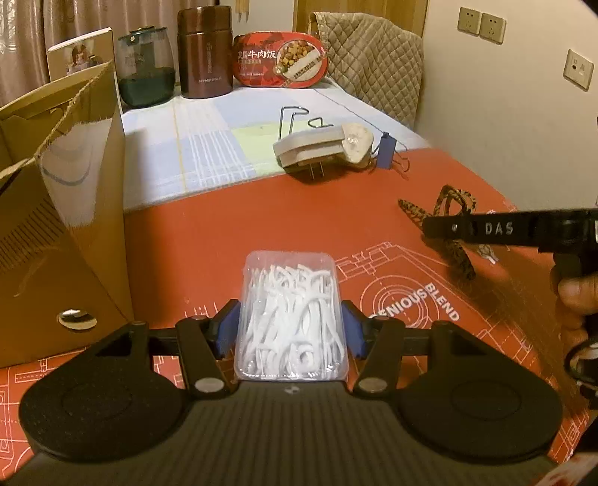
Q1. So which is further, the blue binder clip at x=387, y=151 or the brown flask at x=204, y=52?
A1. brown flask

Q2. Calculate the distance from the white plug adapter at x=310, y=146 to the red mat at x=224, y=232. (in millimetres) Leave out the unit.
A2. 116

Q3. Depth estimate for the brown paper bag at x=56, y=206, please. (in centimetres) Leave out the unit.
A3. 8.3

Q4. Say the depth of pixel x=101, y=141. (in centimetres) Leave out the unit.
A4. 18.5

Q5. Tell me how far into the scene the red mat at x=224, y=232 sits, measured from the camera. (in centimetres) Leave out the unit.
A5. 23.0

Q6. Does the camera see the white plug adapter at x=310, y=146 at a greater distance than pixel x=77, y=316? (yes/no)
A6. Yes

